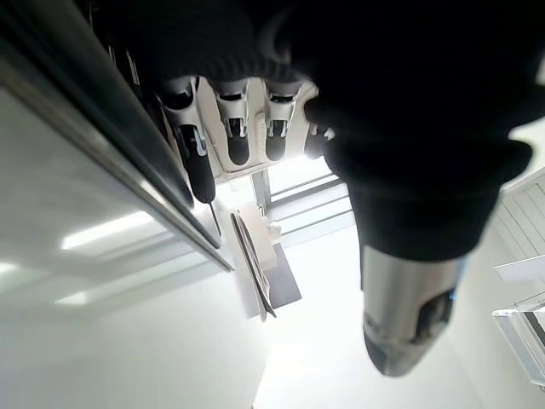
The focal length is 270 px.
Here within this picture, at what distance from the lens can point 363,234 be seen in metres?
0.08

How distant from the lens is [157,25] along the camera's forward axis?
0.203ft

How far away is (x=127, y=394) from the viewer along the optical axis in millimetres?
73

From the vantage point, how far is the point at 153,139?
0.09m

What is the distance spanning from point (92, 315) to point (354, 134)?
7.3cm

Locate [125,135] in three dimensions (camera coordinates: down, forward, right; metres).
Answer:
(-0.023, 0.072, -0.041)

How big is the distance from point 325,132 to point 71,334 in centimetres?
13.9

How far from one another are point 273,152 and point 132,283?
0.434 feet

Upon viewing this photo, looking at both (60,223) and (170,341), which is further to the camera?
(170,341)

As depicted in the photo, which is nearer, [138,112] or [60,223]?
[60,223]

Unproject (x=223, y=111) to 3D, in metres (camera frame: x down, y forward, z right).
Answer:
(-0.060, 0.144, -0.028)

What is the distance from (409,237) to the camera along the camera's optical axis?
0.214 feet

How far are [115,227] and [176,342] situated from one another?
5.5 cm

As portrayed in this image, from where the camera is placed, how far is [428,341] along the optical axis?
0.265 feet

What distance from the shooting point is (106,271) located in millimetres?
64

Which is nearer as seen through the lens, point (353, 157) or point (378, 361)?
point (353, 157)

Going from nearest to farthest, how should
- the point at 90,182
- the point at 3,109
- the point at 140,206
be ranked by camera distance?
the point at 3,109, the point at 90,182, the point at 140,206

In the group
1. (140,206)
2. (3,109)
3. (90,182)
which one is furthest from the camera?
(140,206)

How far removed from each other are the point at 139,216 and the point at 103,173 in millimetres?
25

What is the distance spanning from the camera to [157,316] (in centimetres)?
9.3

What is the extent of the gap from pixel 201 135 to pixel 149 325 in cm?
9.7

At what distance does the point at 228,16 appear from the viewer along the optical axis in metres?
0.06

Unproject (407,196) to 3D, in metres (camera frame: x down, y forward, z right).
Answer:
(-0.006, 0.061, 0.030)
